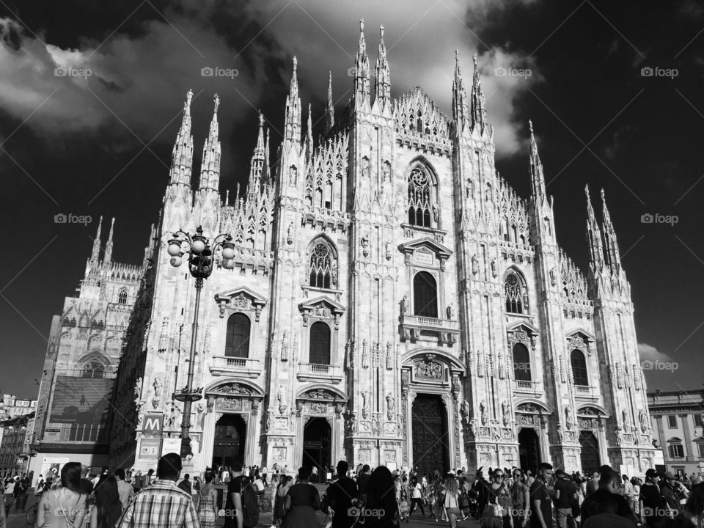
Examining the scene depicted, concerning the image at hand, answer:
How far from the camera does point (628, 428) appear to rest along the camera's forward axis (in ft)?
115

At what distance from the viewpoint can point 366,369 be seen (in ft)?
100

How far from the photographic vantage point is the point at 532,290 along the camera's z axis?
122ft

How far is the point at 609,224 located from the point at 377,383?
20.6 m

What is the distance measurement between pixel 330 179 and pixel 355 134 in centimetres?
320

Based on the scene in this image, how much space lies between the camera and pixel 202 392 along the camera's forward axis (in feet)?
89.2

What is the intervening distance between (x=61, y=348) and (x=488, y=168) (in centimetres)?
4219

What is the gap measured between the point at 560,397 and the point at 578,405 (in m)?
1.56

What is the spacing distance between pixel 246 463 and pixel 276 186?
1466 cm

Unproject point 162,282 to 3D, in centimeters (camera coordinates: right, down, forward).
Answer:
(-893, 88, 2802)

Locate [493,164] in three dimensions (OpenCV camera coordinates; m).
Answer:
(9.19, -6.47, 38.69)

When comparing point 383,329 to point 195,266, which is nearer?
point 195,266

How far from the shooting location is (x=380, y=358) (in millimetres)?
31016

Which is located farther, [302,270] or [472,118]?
[472,118]

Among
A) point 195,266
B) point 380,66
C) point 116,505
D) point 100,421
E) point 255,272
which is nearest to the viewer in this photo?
point 116,505

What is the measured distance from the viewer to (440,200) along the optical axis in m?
37.2

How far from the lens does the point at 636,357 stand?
121 ft

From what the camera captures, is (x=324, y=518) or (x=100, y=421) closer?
(x=324, y=518)

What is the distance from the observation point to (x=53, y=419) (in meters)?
50.3

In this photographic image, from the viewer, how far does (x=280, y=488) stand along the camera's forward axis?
12336 millimetres

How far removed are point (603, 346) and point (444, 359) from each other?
10887 mm

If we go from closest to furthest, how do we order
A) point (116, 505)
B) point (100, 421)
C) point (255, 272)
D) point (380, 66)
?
point (116, 505) < point (255, 272) < point (380, 66) < point (100, 421)

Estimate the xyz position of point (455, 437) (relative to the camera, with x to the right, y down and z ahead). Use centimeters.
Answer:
(566, 946, 3241)
